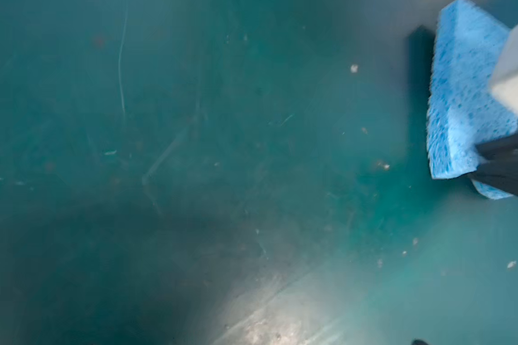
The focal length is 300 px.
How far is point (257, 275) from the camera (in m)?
0.148
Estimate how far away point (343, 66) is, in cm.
18.9
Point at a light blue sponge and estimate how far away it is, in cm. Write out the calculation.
Position in the image: (469, 119)
Edges: (472, 2), (472, 171)
Apparent size = 171 - 2 = 169 px
Physical size: about 11.1 cm
Distance = focal length * physical size / apparent size = 300 * 11.1 / 169 = 19.7 cm
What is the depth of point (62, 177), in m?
0.121
